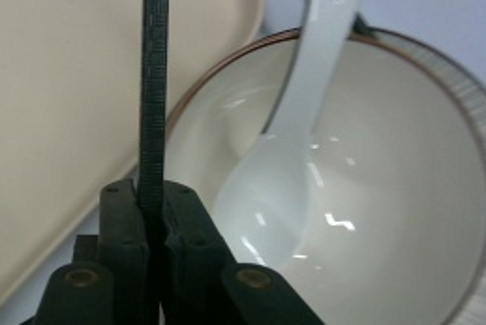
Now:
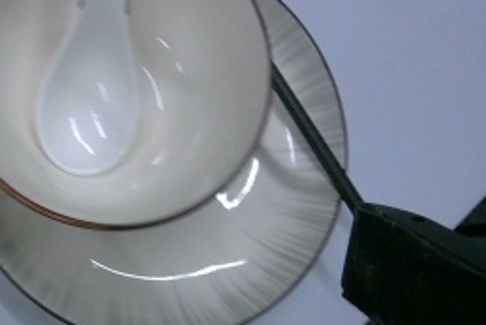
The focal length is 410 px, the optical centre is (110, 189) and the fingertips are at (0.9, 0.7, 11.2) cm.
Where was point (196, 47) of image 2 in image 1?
[376, 147]
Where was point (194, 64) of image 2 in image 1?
[370, 160]
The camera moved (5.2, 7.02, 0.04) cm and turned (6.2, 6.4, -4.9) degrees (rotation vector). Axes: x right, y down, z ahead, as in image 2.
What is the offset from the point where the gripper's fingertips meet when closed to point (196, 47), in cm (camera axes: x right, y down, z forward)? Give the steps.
Match in image 1: (376, 147)
Lens distortion: small
Without the rotation = (376, 147) rotated by (-6.2, -6.4, 4.9) degrees = (315, 212)
Parallax in y = 212 - 47 = 165 px
Pixels from centre = 212 - 189 = 23 px
Depth = (focal length × move down - pixels from centre × move ahead) / parallax = (410 × 7.02 - 23 × 0.04) / 165 = (2878.2 - 0.92) / 165 = 2877.28 / 165 = 17.4 cm
Right of the camera = (x - centre x) × depth / focal length = (196 - 110) × 17.4 / 410 = 3.6 cm
Down from the camera = (y - centre y) × depth / focal length = (47 - 189) × 17.4 / 410 = -6.0 cm
Offset = (right, down, depth) - fingertips = (3.6, -6.0, 17.4) - (0.9, 0.7, 11.2) = (2.7, -6.7, 6.2) cm
Would closing now pinch that exact spot? no
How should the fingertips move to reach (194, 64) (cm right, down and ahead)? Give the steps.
Match in image 1: (370, 160)
Lens distortion: small
Without the rotation = (370, 160) rotated by (-6.2, -6.4, 4.9) degrees = (310, 224)
Parallax in y = 224 - 64 = 160 px
Pixels from centre = 224 - 189 = 35 px
Depth = (focal length × move down - pixels from centre × move ahead) / parallax = (410 × 7.02 - 35 × 0.04) / 160 = (2878.2 - 1.4) / 160 = 2876.8 / 160 = 18.0 cm
Right of the camera = (x - centre x) × depth / focal length = (194 - 110) × 18.0 / 410 = 3.7 cm
Down from the camera = (y - centre y) × depth / focal length = (64 - 189) × 18.0 / 410 = -5.5 cm
Offset = (right, down, depth) - fingertips = (3.7, -5.5, 18.0) - (0.9, 0.7, 11.2) = (2.8, -6.2, 6.8) cm
Would closing now pinch that exact spot? no
